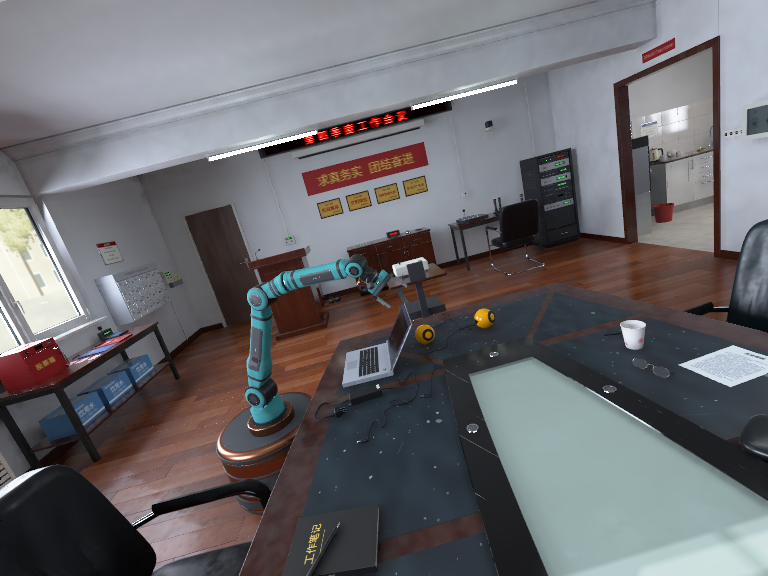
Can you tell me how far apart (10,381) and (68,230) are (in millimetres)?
1909

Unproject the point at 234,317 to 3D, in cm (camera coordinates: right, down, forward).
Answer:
(-266.6, 52.6, 619.7)

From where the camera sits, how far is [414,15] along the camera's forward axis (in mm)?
2887

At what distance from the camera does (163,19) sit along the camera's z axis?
212.8 centimetres

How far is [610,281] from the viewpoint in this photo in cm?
386.5

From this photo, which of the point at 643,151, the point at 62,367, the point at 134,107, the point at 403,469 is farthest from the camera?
the point at 643,151

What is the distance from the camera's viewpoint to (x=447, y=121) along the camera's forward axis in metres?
5.761

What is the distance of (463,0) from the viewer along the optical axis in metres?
2.850

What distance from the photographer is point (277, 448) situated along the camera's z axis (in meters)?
1.799

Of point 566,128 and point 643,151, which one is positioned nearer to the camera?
point 643,151

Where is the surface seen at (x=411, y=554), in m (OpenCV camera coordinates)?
(0.059, 0.574, 0.749)

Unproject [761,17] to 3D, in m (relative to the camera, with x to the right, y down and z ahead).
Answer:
(3.133, -2.245, 2.885)

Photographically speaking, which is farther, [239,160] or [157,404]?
[239,160]

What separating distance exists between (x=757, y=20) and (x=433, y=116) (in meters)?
3.687

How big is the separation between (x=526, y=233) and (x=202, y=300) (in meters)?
5.391

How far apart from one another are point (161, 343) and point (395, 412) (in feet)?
13.109

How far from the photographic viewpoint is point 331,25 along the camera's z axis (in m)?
2.704

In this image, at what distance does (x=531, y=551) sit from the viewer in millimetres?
680

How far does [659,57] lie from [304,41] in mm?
3839

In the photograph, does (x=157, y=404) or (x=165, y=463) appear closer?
(x=165, y=463)

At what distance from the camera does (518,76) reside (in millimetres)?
3926

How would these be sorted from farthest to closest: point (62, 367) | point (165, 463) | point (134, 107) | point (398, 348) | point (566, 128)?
point (566, 128), point (134, 107), point (62, 367), point (165, 463), point (398, 348)

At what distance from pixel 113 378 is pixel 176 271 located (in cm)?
281.2
